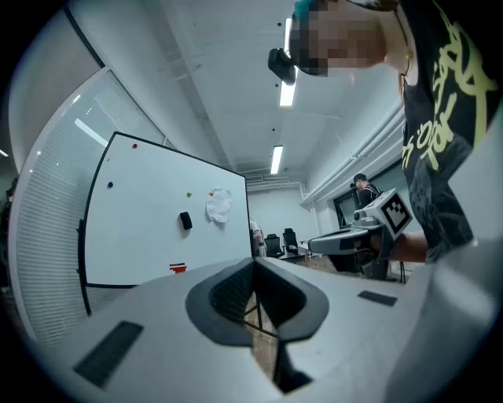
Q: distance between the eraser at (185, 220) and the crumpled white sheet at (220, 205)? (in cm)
I'd say 30.0 cm.
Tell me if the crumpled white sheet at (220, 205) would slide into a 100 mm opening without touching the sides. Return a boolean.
false
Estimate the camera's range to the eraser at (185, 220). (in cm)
I'd say 64.9 cm.
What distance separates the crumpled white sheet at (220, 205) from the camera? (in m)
It's about 0.891 m away.
